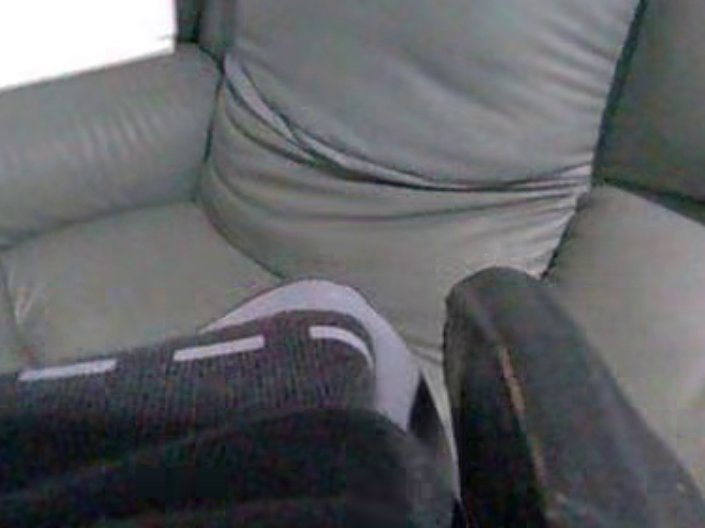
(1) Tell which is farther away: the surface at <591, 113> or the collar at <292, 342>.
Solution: Looks like the surface at <591, 113>.
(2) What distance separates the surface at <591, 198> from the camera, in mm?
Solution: The surface at <591, 198> sits about 701 mm away.
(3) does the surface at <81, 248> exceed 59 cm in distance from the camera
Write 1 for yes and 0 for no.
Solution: 1
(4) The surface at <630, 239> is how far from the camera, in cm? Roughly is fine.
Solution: The depth is 66 cm.
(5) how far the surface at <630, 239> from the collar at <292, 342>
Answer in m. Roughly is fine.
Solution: roughly 0.63 m
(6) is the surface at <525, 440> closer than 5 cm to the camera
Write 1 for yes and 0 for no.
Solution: 0
